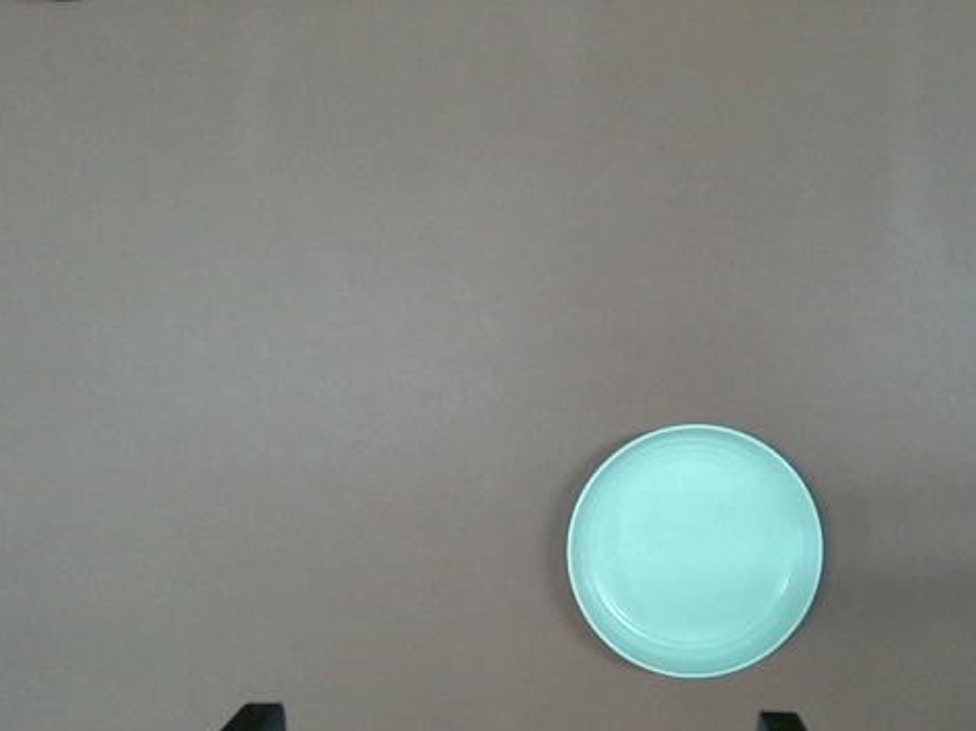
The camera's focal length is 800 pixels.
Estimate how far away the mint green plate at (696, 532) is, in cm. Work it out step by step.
Actual size ≈ 19.7 cm
Opposite edges: (569, 550), (822, 550)
Size in pixels = 822 - 569 = 253 px
Depth = focal length × actual size / size in pixels = 800 × 19.7 / 253 = 62.3 cm
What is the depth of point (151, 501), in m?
0.653
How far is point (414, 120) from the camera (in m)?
0.638
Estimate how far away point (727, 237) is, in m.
0.638
